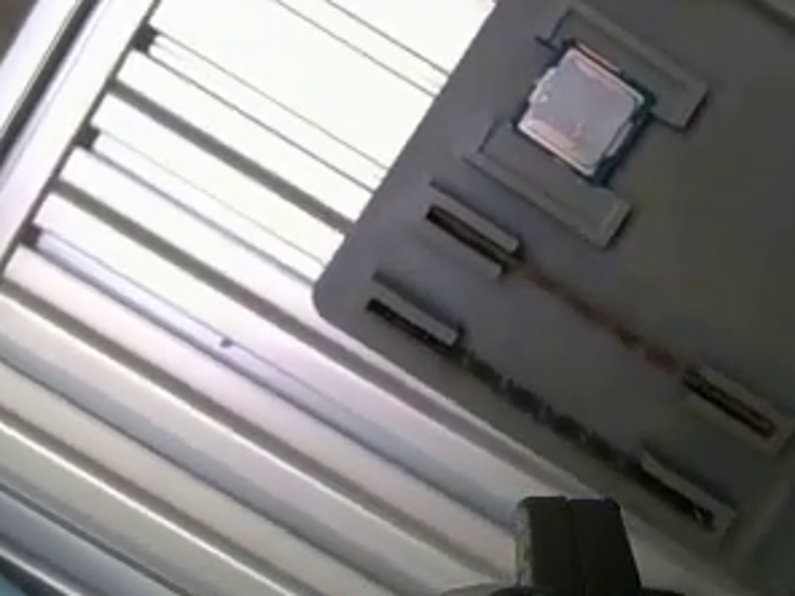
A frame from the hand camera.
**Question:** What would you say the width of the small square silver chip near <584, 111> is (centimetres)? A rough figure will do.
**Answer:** 4

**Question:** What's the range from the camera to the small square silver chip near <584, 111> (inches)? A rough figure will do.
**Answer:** 14

